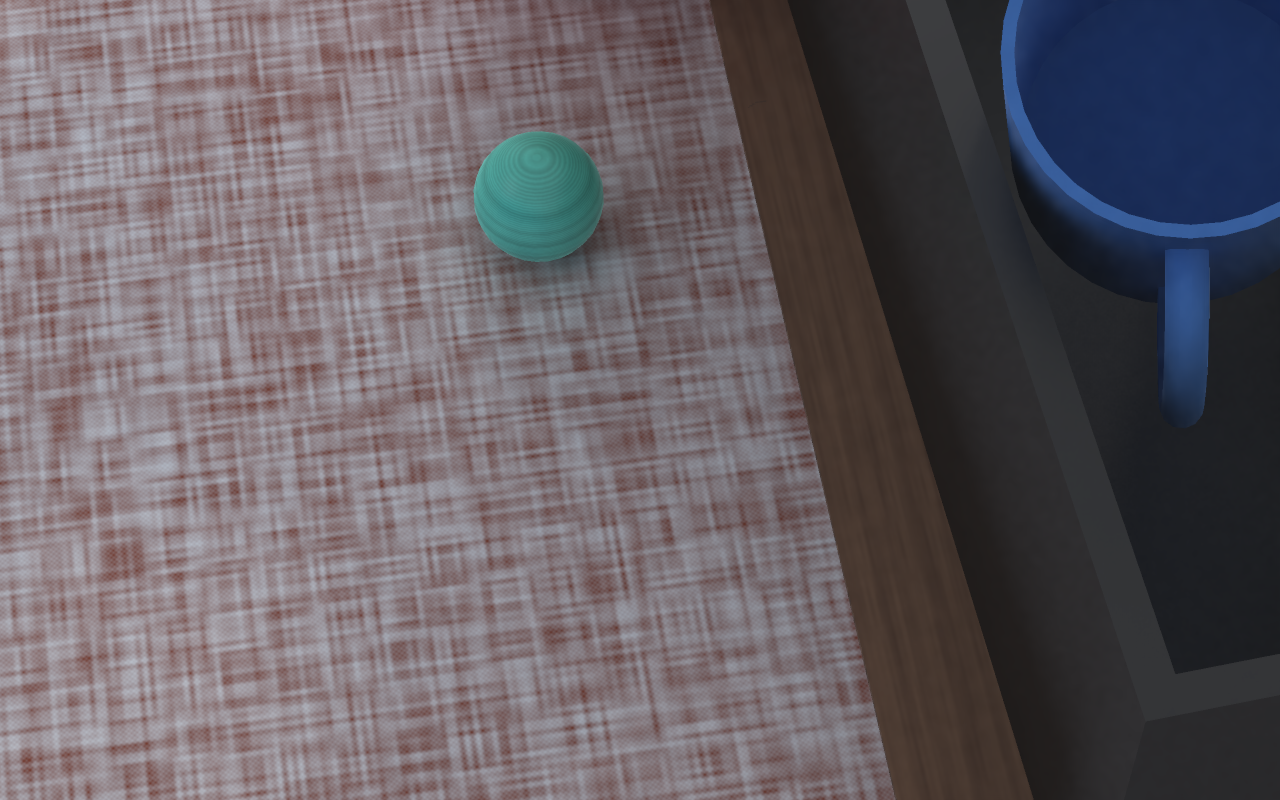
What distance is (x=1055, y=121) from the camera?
84.1 centimetres

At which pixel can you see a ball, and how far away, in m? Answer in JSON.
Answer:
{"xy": [538, 196], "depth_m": 0.865}

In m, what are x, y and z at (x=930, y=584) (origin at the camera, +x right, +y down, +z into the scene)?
(0.073, 0.046, 0.836)

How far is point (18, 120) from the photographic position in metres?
0.92

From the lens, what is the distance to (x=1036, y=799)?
801mm

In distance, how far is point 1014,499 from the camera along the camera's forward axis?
2.510 feet

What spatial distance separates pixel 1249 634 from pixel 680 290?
0.18 metres

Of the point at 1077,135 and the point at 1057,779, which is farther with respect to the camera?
the point at 1077,135

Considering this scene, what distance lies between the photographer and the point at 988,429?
30.67 inches

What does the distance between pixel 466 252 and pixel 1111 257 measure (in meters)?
0.19

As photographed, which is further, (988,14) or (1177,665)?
(988,14)

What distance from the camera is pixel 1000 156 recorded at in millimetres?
905

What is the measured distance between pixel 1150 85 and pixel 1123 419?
87 millimetres

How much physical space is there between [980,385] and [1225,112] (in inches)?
4.40

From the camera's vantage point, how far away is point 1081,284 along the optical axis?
2.893 ft

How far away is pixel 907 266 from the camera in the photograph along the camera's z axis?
2.751ft

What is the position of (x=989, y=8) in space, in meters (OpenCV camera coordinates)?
(0.098, -0.110, 0.933)

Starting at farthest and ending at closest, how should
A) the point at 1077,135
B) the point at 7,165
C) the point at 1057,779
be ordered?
the point at 7,165, the point at 1077,135, the point at 1057,779
